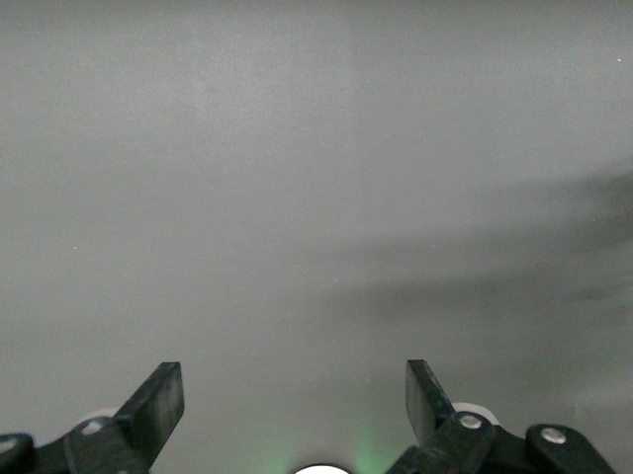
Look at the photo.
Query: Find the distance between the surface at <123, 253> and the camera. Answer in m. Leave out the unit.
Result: 0.578
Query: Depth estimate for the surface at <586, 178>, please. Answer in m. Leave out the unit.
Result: 0.559
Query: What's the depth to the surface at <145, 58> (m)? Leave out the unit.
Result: 0.516
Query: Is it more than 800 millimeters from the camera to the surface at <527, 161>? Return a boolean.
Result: False
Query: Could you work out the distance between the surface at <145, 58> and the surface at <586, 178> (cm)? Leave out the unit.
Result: 64.8
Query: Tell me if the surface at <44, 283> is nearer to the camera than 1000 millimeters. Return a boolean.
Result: True
